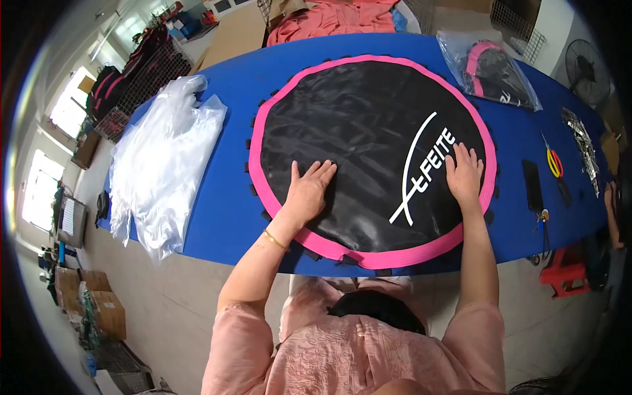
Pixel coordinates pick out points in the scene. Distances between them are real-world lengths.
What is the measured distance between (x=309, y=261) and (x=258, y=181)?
0.244m

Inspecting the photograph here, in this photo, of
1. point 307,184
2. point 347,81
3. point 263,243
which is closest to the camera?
point 263,243

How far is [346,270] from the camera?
41.0cm

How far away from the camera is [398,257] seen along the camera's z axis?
399 mm

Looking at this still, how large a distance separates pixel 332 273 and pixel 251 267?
0.574 feet

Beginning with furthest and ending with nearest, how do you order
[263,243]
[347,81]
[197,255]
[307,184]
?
[347,81] → [197,255] → [307,184] → [263,243]

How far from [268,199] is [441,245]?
423 mm

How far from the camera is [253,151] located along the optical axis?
0.563 metres

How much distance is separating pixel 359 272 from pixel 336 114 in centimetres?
44.6

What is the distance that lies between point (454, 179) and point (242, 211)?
541mm

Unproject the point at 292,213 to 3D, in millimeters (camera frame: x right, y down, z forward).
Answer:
(-61, 35, 389)

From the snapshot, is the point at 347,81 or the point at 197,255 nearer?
the point at 197,255

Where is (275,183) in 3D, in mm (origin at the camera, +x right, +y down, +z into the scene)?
(-124, -33, 515)

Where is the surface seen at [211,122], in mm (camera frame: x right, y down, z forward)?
(-405, -267, 620)

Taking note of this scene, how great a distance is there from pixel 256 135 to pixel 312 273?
16.96 inches

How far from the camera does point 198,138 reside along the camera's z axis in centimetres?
59.3

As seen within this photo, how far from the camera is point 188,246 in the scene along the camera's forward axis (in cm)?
50.7

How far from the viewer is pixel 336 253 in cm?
41.3

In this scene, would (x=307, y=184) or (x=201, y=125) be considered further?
(x=201, y=125)

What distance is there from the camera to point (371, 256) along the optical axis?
0.414m

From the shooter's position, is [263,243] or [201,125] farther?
[201,125]

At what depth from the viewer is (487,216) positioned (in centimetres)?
37.4

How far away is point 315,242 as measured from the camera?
17.12 inches
